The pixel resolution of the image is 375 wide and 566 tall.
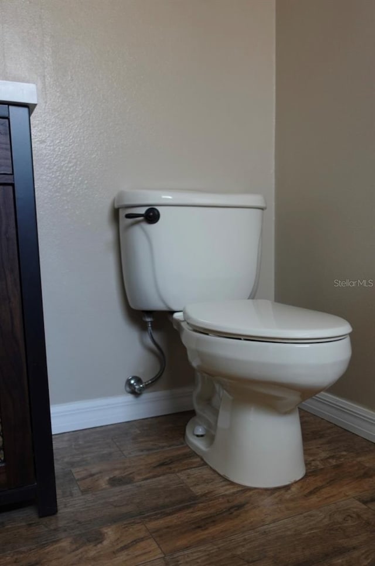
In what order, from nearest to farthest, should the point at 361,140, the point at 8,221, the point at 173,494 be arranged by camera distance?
the point at 8,221
the point at 173,494
the point at 361,140

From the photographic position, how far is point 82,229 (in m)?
1.47

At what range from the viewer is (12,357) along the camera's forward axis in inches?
38.2

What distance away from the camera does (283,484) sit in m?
1.13

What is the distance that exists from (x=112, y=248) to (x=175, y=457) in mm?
641

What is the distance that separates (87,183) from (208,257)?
0.43 metres

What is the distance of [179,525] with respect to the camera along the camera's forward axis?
39.0 inches

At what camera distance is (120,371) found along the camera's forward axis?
1560 millimetres

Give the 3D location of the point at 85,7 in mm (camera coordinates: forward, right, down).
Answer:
(1412, -296, -798)

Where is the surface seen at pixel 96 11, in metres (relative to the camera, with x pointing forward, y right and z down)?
(1.43, -0.26, -0.79)

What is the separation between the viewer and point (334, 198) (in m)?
1.47

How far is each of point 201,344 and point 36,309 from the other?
14.8 inches

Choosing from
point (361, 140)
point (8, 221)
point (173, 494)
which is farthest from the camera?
point (361, 140)

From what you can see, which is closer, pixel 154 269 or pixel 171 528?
pixel 171 528

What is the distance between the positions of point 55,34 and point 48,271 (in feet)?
2.22

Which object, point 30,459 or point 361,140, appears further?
point 361,140

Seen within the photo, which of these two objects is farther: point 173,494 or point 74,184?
point 74,184

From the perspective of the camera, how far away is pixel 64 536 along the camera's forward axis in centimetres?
96

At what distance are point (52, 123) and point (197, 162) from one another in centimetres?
47

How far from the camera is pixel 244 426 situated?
1143 millimetres

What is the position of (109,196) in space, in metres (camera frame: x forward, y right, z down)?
(1.49, -0.24, -0.26)

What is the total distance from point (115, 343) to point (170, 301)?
260mm

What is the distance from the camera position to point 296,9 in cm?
158
